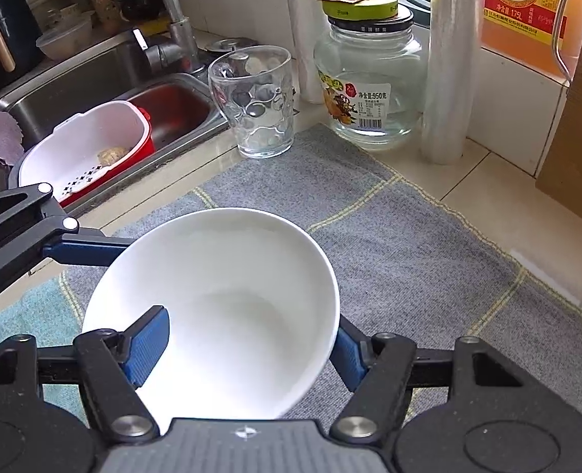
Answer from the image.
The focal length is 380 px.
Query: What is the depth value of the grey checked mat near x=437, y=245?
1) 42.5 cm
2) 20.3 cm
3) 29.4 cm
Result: 3
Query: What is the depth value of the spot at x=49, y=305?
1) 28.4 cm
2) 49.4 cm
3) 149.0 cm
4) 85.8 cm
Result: 1
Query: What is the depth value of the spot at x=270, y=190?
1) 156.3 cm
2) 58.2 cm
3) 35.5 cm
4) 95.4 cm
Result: 3
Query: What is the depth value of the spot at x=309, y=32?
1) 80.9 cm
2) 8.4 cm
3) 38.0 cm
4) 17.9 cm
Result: 3
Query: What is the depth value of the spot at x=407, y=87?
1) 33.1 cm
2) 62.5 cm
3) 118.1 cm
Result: 1
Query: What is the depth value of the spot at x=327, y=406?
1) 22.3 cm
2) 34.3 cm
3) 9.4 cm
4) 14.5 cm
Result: 1
